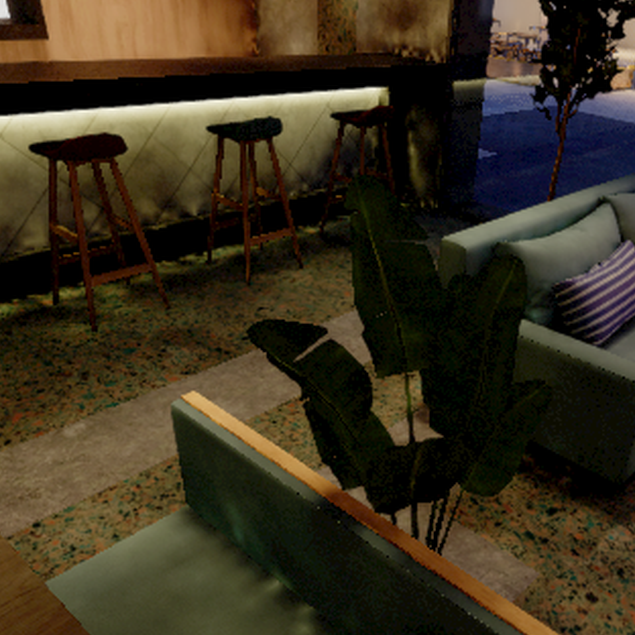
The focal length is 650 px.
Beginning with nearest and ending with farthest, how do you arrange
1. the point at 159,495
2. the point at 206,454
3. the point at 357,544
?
the point at 357,544 → the point at 206,454 → the point at 159,495

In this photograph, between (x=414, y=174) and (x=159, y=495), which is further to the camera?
(x=414, y=174)

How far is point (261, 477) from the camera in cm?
157

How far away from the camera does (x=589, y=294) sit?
8.73 ft

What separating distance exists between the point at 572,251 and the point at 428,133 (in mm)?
3193

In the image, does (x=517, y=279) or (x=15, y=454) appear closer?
(x=517, y=279)

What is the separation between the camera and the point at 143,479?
2.75 meters

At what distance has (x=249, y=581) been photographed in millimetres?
1696

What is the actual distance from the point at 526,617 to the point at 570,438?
5.14 ft

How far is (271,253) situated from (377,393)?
1982mm

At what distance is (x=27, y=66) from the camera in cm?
403

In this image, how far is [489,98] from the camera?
14.5m

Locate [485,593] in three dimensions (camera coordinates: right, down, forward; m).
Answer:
(0.32, 0.54, 1.18)

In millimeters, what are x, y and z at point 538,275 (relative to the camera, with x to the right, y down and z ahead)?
(963, -181, 2739)

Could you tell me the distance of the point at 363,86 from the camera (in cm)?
550

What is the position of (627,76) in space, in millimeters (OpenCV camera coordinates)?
(8465, -6551, 17233)

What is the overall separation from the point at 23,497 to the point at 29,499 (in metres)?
0.03

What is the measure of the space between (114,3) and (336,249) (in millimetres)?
2914

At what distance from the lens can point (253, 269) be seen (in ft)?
15.4

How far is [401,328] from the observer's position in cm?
155

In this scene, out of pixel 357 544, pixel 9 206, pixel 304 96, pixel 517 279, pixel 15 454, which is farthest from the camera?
pixel 304 96

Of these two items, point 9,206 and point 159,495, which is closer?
point 159,495

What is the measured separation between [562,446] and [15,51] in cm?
524
